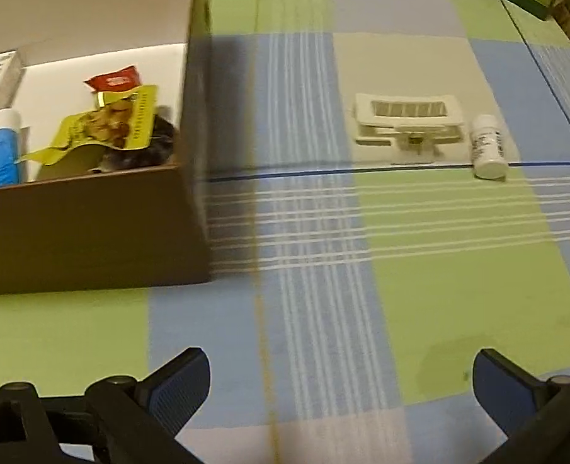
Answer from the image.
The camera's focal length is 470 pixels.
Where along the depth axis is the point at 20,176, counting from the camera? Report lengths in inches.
Around 13.0in
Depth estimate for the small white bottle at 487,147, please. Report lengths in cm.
Around 33.2cm
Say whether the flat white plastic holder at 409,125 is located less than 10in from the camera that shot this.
No
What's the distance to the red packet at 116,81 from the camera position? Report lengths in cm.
Around 35.6cm
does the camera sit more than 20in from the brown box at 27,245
No
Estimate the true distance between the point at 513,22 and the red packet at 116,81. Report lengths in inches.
Around 17.4in
